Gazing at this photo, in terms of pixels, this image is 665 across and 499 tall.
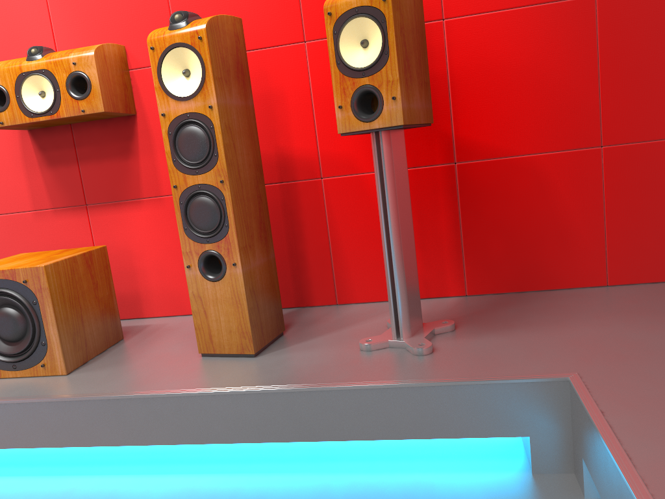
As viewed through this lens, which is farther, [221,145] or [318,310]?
[318,310]

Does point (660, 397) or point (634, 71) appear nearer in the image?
point (660, 397)

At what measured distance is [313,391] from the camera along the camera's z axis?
150 centimetres

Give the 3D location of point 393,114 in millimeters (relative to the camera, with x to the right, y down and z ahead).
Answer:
(163, -363, 1544)

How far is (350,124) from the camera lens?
1.61 metres

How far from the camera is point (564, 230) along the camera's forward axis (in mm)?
2072

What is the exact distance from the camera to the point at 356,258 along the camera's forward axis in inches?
87.6

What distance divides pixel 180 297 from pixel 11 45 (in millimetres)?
1217

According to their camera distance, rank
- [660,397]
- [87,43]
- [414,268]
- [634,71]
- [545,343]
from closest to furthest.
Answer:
[660,397] < [545,343] < [414,268] < [634,71] < [87,43]

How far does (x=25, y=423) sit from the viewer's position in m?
1.68

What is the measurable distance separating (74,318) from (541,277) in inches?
64.5

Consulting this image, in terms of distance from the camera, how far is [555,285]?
83.2 inches

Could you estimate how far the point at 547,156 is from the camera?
80.1 inches

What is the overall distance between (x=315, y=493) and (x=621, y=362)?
832mm

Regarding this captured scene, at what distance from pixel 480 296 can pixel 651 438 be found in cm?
109

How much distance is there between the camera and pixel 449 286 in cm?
218

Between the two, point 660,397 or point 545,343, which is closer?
point 660,397

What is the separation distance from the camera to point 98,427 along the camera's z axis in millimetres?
1635

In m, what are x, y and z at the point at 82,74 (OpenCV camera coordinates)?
(-0.88, -0.62, 2.03)

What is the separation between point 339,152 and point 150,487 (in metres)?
1.28

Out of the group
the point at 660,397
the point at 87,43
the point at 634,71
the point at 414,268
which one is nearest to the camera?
the point at 660,397

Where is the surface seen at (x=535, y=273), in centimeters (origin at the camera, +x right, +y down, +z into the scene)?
(75, 9, 212)

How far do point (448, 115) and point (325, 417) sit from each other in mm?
1162
